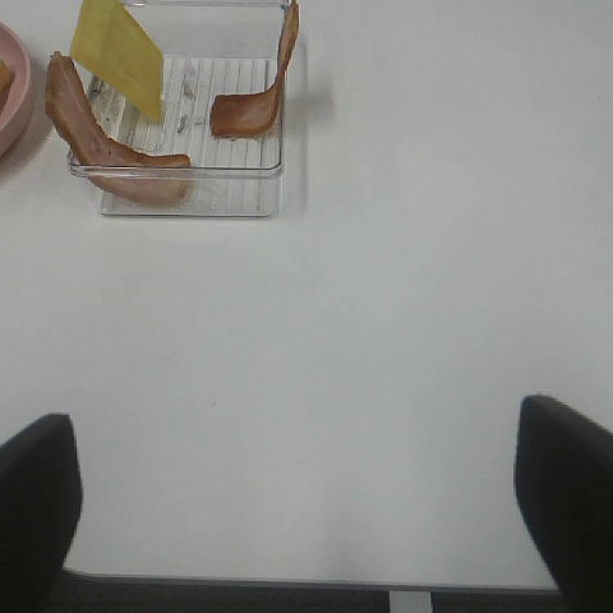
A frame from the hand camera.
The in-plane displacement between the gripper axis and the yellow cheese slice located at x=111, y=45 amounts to 4.6 inches left and 2.6 inches up.
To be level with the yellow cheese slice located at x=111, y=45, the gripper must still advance 15.1 inches.
